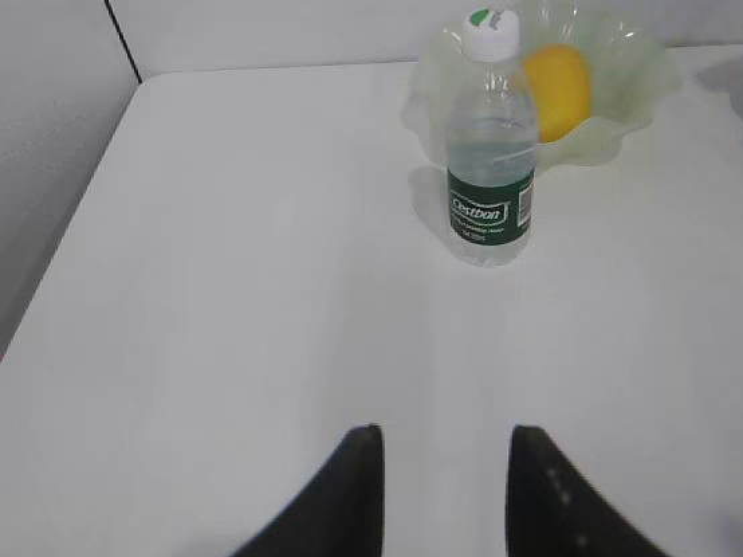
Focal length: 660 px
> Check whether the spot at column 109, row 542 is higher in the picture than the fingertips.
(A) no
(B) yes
A
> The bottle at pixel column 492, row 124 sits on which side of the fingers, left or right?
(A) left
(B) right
B
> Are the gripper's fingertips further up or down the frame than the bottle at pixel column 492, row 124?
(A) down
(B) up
A
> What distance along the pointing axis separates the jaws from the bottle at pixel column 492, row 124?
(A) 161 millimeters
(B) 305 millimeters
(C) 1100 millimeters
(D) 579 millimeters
B
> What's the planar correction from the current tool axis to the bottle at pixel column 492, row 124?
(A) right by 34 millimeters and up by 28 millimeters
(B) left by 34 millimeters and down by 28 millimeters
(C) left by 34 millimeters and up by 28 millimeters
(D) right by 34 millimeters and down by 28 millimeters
A
